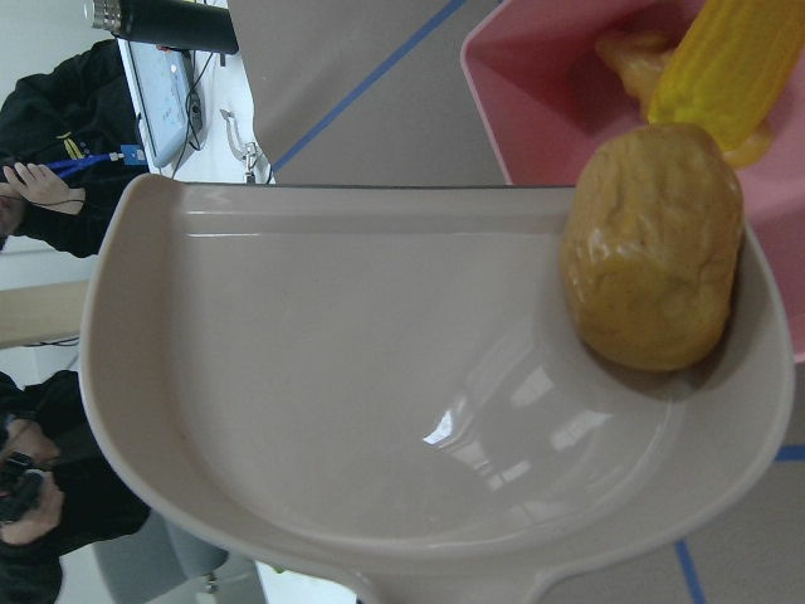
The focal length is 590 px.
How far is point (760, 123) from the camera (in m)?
0.33
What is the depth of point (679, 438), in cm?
20.4
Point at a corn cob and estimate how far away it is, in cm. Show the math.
Position in the image: (725, 76)
Edge pixels: (683, 39), (782, 89)
Apparent size = √((782 − 683)² + (89 − 39)²) = 111 px
True size ≈ 5.4 cm
Distance from the camera = focal length × true size / apparent size = 590 × 5.4 / 111 = 28.7 cm
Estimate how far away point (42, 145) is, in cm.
160.0
